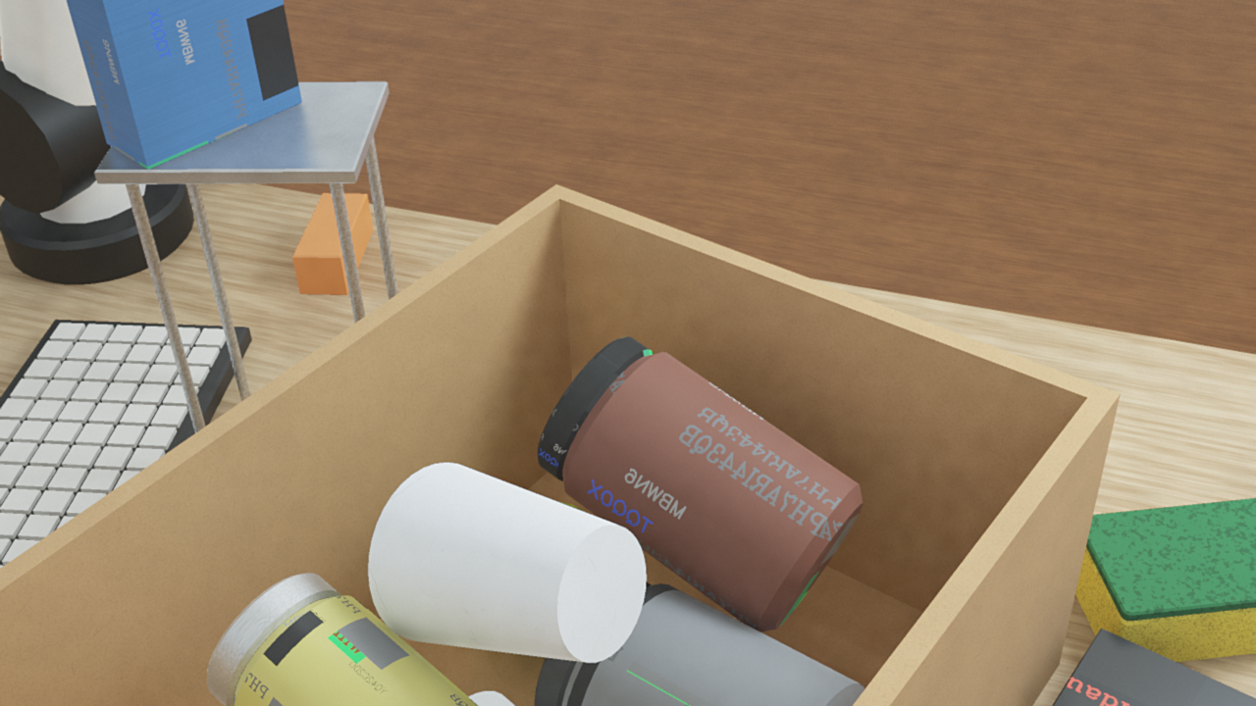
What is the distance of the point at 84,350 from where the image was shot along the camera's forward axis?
2.968ft

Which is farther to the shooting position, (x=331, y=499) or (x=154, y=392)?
(x=154, y=392)

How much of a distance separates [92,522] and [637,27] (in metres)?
2.464

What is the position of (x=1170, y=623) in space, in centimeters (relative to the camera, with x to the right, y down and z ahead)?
(25.5, 12.7, 68.4)

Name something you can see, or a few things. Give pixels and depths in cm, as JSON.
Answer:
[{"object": "block", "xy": [325, 249], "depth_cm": 95.9}, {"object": "cup", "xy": [502, 569], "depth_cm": 52.0}]

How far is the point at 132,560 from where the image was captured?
58.3 cm

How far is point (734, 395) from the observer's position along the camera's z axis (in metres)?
0.734

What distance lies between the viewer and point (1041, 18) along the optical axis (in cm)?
288.5

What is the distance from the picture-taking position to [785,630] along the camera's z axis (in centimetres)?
72.5

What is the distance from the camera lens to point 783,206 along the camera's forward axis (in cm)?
236.4

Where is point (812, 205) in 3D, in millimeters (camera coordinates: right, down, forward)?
(300, -240, 2364)

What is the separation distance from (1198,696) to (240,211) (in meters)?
0.723

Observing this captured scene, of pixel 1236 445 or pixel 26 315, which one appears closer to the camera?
pixel 1236 445

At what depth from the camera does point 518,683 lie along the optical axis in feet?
2.309

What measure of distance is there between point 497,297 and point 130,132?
0.189 meters

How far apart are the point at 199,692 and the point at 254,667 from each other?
127 mm

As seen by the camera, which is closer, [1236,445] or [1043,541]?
[1043,541]

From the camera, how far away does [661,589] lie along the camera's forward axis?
637mm
